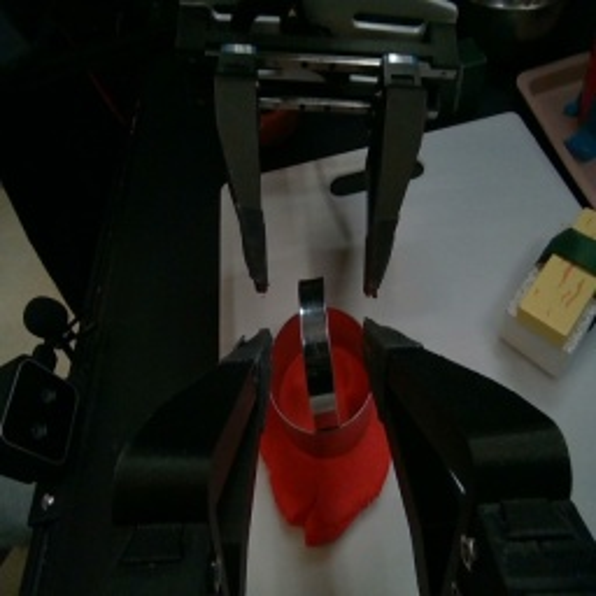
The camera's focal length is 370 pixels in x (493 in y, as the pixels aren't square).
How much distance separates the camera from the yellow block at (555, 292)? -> ~20.0 cm.
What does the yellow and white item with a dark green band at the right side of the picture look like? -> A piece of toy egg sushi
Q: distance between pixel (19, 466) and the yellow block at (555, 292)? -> ~30.9 cm.
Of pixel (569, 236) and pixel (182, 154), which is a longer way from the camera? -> Pixel (182, 154).
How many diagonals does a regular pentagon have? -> A regular pentagon has five diagonals.
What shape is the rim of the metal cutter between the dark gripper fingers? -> Round, like a circle
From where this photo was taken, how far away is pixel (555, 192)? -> ~28.2 cm.
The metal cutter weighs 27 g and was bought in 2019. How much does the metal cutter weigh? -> 27 g
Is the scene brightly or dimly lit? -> Dimly lit
